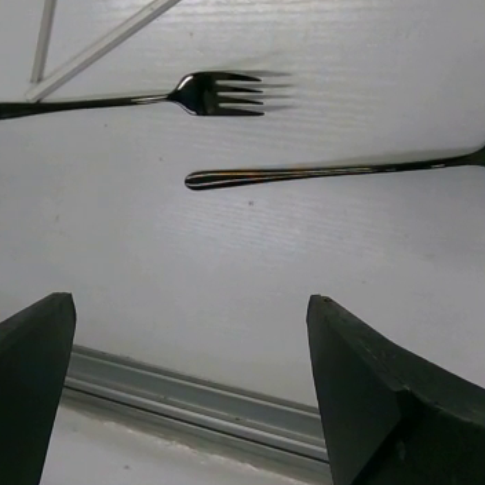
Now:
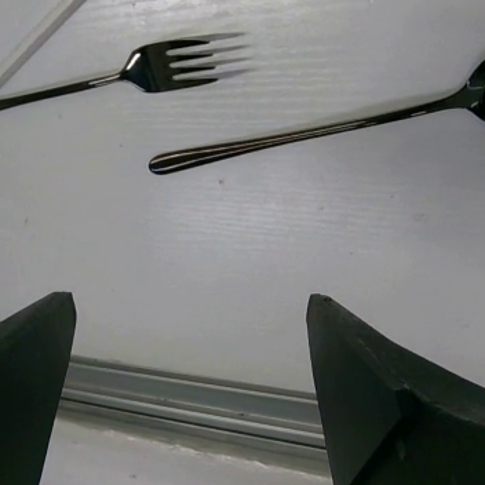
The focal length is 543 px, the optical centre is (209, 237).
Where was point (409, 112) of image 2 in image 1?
[431, 163]
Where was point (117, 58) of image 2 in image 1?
[169, 80]
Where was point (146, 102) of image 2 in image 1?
[190, 123]
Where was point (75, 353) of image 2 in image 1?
[80, 346]
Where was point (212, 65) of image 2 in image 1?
[257, 99]
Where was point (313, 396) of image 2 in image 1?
[307, 404]
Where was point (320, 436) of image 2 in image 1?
[310, 444]
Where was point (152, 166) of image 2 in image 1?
[187, 181]
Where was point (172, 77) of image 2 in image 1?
[218, 104]
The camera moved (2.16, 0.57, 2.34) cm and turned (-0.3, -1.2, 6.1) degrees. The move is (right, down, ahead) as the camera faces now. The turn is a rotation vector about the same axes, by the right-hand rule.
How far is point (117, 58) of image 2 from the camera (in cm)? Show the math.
In image 1: (169, 80)
Lens distortion: small
Without the rotation = (169, 80) rotated by (0.3, 1.2, -6.1) degrees = (164, 82)
Disparity in x = 164 − 117 = 47 px
Pixels from centre = 164 − 209 = -45 px
Depth = (focal length × move right − pixels from centre × move ahead) / disparity = (543 × 2.16 − (-45) × 2.34) / 47 = (1172.88 − (-105.3)) / 47 = 1278.18 / 47 = 27.2 cm
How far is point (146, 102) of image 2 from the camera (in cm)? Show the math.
In image 1: (190, 123)
Lens distortion: small
Without the rotation = (190, 123) rotated by (0.3, 1.2, -6.1) degrees = (189, 122)
Disparity in x = 189 − 146 = 43 px
Pixels from centre = 189 − 209 = -20 px
Depth = (focal length × move right − pixels from centre × move ahead) / disparity = (543 × 2.16 − (-20) × 2.34) / 43 = (1172.88 − (-46.8)) / 43 = 1219.68 / 43 = 28.4 cm
